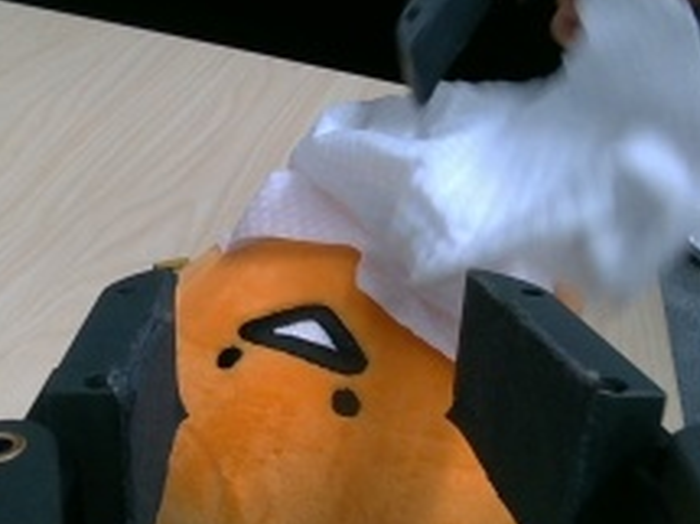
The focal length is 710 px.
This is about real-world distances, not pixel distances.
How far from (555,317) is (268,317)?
0.294ft

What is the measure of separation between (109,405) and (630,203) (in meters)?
0.121

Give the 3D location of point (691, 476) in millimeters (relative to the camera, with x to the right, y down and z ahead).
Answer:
(30, 19, 68)

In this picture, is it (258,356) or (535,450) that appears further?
(258,356)

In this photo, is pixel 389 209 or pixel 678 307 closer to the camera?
pixel 389 209

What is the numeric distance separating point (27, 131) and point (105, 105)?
0.188 feet

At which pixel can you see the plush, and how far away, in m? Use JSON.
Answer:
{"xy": [297, 489], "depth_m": 0.145}

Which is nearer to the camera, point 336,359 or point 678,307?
point 336,359

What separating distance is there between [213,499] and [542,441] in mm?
71

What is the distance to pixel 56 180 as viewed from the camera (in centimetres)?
35.9

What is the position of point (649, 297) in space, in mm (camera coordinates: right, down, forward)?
(143, 18, 363)

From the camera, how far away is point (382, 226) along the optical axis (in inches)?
6.63

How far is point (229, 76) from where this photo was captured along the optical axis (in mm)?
496

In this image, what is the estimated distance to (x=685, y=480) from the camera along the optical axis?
68mm

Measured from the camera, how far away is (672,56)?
16.0 centimetres

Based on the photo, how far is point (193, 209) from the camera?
357 millimetres

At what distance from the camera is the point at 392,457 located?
0.148 metres

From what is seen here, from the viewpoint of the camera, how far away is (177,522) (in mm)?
131
